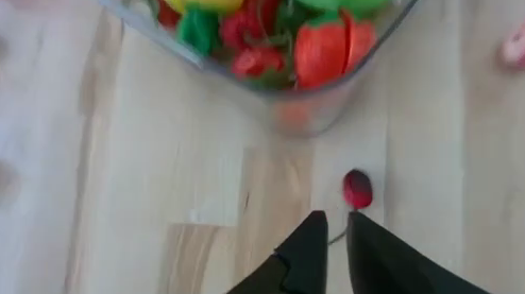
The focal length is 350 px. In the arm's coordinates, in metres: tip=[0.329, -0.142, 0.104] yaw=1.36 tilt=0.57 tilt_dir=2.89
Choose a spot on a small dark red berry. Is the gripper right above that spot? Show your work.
Small dark red berry: at (358, 192)
Where the gripper would land: (319, 234)
Error right in the image ≈ 0.021 m
Error up in the image ≈ 0.022 m
Image right, in the arm's axes = (cos(yaw), sin(yaw)) = (cos(1.36), sin(1.36)) = (0.209, 0.978)
Image up, in the arm's axes = (-sin(yaw), cos(yaw)) = (-0.978, 0.209)
Move = error right × image right + error up × image up = 0.021 × (0.209, 0.978) + 0.022 × (-0.978, 0.209) = (-0.017, 0.025) m
Goal = tip + move = (0.329, -0.142) + (-0.017, 0.025) = (0.312, -0.117) m
Length of the move = √((-0.017)² + 0.025²) = 0.030 m
Lined up (within 0.02 m)? 0.030 ≥ 0.02, so no
